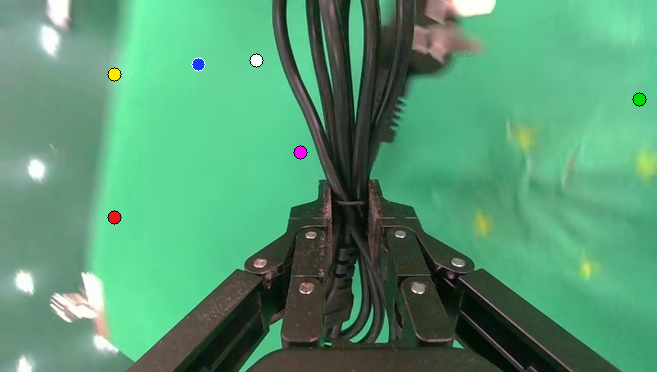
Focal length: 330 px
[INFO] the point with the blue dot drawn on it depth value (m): 0.25
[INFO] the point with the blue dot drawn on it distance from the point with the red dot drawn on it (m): 0.17
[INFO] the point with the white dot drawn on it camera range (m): 0.23
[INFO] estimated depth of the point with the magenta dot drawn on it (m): 0.24
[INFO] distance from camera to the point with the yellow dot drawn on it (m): 0.29
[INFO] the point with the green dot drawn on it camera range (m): 0.18
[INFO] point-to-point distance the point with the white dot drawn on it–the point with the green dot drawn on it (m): 0.22
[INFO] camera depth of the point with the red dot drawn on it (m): 0.31
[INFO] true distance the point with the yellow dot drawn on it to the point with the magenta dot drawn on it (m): 0.19
